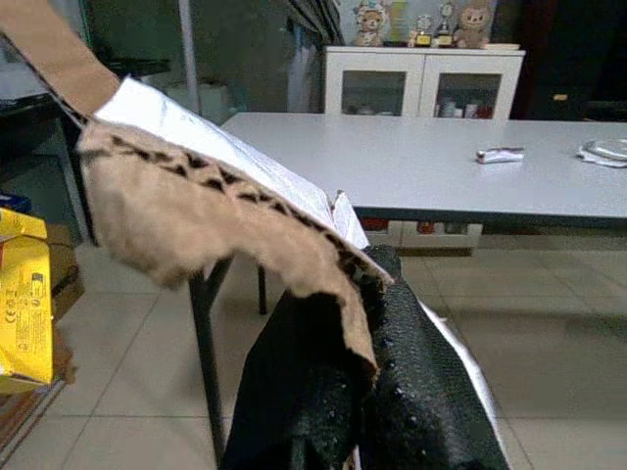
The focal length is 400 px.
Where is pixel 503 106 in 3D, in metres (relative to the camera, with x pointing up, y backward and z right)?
(0.466, -1.471, 0.705)

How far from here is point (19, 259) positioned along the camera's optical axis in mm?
250

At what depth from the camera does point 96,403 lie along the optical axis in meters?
1.056

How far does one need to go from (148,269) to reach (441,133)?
3.257 feet

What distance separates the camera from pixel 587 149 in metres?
0.803

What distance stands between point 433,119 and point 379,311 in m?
1.107

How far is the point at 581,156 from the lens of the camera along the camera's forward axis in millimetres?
805

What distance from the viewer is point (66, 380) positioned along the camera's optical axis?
1.094 metres

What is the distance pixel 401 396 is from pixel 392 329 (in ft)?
0.035

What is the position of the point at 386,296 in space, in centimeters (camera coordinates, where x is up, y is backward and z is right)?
(-1.2, -7.0, 1.3)

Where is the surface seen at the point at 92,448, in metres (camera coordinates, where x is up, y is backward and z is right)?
(-0.527, -0.953, -0.536)

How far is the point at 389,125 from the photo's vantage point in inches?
40.18

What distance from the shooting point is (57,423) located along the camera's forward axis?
1.012 meters

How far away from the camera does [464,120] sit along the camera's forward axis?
42.36 inches

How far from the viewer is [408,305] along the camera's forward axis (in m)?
0.069
